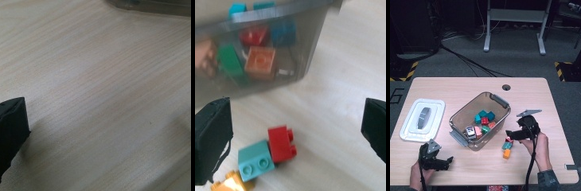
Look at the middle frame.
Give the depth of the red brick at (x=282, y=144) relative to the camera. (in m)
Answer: 0.164 metres
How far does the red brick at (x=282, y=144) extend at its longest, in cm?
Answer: 3.2 centimetres
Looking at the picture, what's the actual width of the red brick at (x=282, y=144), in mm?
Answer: 21 millimetres
